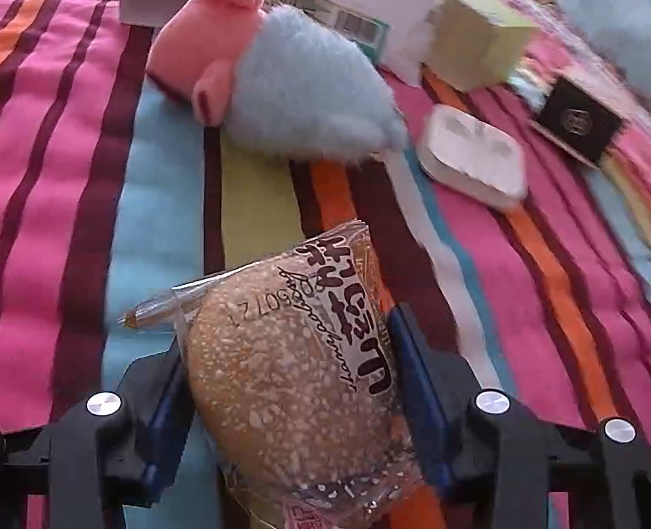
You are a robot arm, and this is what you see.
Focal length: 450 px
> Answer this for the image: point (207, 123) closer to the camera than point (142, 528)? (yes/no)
no
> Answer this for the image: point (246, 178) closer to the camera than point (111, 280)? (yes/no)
no
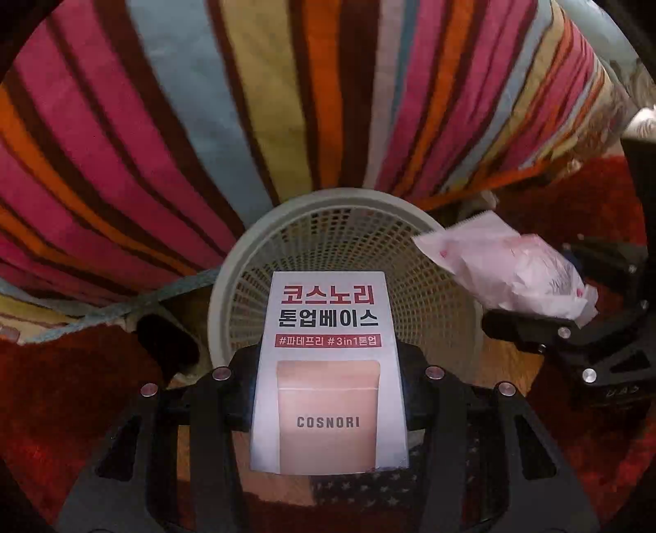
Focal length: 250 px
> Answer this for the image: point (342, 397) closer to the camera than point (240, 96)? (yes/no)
yes
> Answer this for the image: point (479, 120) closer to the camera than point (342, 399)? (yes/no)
no
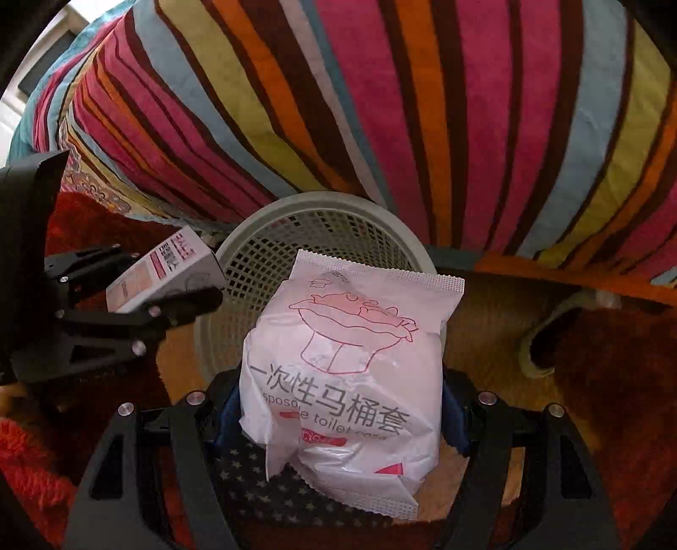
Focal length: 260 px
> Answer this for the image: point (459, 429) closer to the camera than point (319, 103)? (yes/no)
yes
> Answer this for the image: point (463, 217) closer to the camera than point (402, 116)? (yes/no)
no
